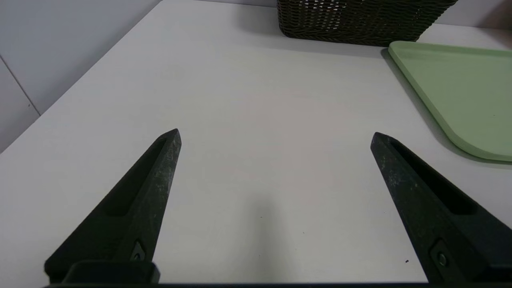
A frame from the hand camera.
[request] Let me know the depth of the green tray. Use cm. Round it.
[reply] 35
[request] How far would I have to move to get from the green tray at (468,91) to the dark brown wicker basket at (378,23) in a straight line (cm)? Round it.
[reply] 17
